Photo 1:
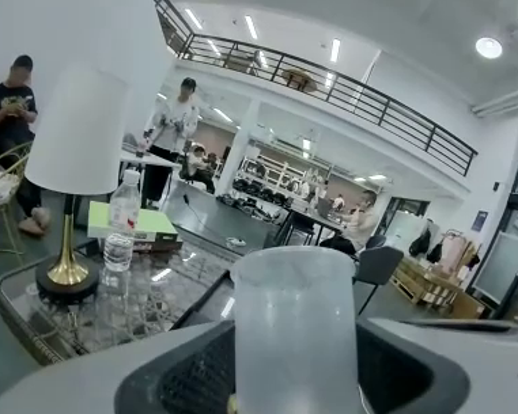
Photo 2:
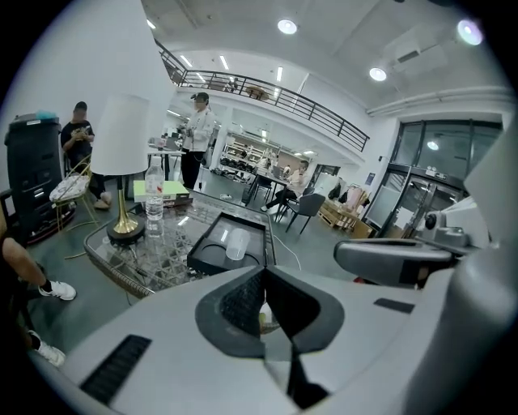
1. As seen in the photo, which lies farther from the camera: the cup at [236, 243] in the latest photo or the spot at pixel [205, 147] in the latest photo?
spot at pixel [205, 147] in the latest photo
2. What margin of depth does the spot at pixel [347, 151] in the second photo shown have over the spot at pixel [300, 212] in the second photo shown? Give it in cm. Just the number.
191
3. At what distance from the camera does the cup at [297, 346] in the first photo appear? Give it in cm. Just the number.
6
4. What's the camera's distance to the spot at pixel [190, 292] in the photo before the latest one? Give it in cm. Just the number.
46
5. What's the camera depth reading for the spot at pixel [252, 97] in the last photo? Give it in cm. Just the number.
336
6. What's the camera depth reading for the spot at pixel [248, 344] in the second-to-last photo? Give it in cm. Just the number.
7
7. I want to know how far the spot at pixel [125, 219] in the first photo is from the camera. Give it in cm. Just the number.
39
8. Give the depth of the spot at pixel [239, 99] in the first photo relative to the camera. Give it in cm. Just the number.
443
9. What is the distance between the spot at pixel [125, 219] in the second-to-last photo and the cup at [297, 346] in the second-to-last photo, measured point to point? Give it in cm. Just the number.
44
